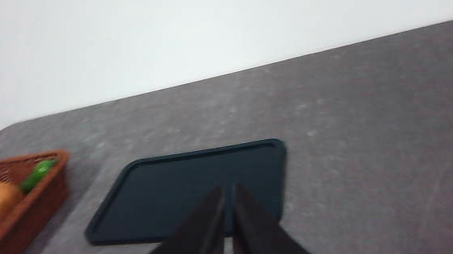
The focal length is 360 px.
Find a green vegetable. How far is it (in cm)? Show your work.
Location: (41, 169)
Opposite edges: (23, 190), (49, 159)
Span in pixels = √((49 - 23)² + (190 - 159)²) = 40 px
True span ≈ 6.3 cm
Distance = focal length × true span / span in pixels = 360 × 6.3 / 40 = 56.7 cm
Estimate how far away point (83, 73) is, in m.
0.852
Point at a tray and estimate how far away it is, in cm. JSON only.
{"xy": [154, 192], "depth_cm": 51.6}
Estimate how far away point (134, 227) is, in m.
0.466
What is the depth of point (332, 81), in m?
0.621
